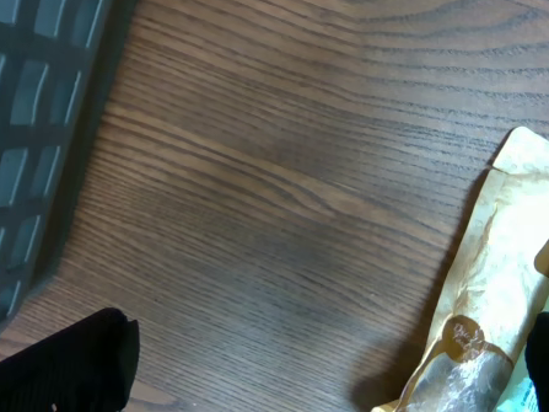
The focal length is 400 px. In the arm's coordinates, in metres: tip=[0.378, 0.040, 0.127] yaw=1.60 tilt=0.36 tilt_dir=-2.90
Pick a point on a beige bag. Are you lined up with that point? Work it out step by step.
Beige bag: pixel (548, 203)
Spot straight below the gripper: (339, 228)
Error right in the image ~ 0.105 m
Error up in the image ~ 0.018 m
Image right, in the arm's axes = (cos(yaw), sin(yaw)) = (cos(1.60), sin(1.60)) = (-0.029, 1.000)
Image up, in the arm's axes = (-sin(yaw), cos(yaw)) = (-1.000, -0.029)
Move = error right * image right + error up * image up = 0.105 * (-0.029, 1.000) + 0.018 * (-1.000, -0.029) = (-0.021, 0.104) m
New position = tip + move = (0.378, 0.040) + (-0.021, 0.104) = (0.357, 0.144) m
Distance to move = sqrt((-0.021)**2 + 0.104**2) = 0.106 m
Lined up (within 0.02 m)? 0.106 >= 0.02, so no
